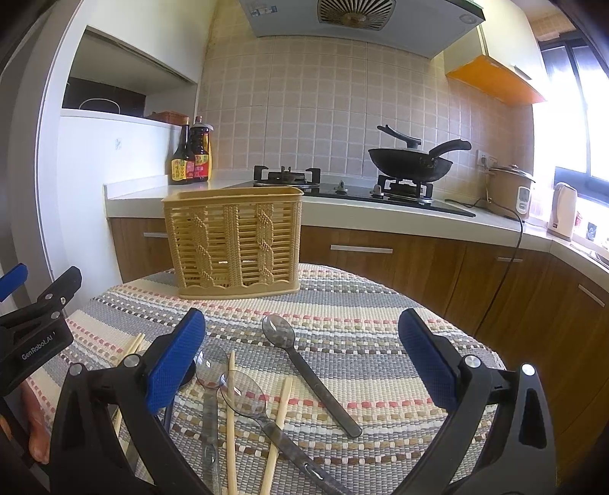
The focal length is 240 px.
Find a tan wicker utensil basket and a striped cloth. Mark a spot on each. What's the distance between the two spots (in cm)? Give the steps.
Tan wicker utensil basket: pixel (233, 241), depth ~ 29.1 cm
Striped cloth: pixel (343, 316), depth ~ 29.5 cm
Difference across the image ~ 17.3 cm
Depth difference = 29.5 - 29.1 = 0.4 cm
Total distance = sqrt(difference across the image**2 + depth difference**2) = sqrt(17.3**2 + 0.4**2) = 17.3 cm
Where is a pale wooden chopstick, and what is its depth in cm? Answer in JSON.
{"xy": [282, 409], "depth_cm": 16.4}
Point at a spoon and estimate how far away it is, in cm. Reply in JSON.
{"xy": [278, 330], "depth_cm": 26.4}
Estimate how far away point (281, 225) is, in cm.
30.2
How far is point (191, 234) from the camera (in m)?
0.28
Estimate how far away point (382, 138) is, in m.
0.95
